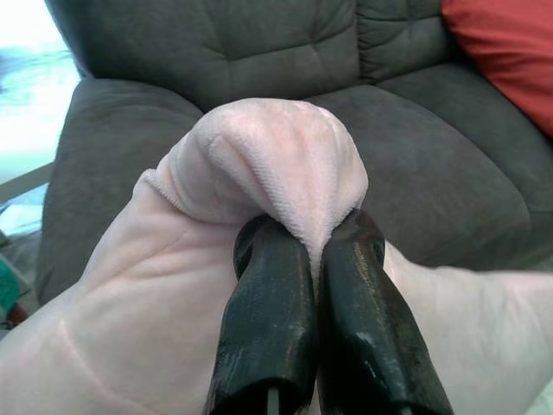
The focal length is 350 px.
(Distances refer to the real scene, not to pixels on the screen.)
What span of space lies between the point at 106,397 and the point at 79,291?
4.0 cm

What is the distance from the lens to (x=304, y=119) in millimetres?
91

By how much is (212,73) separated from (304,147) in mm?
761

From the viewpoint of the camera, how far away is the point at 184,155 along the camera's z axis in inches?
3.98

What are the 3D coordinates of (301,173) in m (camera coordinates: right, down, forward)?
(0.005, -0.007, 0.080)

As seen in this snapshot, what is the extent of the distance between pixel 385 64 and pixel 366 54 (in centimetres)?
6.0

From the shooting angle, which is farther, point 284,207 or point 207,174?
point 207,174

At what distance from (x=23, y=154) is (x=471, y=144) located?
107.3 cm

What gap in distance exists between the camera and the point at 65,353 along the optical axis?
12.7 centimetres

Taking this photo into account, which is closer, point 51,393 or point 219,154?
point 219,154

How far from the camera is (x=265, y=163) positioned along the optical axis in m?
0.079

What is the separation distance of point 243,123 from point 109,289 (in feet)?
0.276

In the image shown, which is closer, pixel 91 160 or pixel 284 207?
pixel 284 207

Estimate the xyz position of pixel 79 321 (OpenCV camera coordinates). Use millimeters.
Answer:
(-74, 43, 128)

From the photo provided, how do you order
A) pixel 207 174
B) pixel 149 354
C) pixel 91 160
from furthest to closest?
pixel 91 160 → pixel 149 354 → pixel 207 174

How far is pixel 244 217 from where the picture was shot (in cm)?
10.2

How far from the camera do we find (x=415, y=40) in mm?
927

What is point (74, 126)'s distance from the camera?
0.582 meters

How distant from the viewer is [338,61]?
880mm

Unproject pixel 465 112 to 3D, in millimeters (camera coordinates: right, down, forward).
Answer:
(417, -204, 775)

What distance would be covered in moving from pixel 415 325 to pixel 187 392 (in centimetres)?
9.0

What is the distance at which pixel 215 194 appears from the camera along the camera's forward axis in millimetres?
101

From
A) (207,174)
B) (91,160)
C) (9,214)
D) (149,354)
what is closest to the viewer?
(207,174)
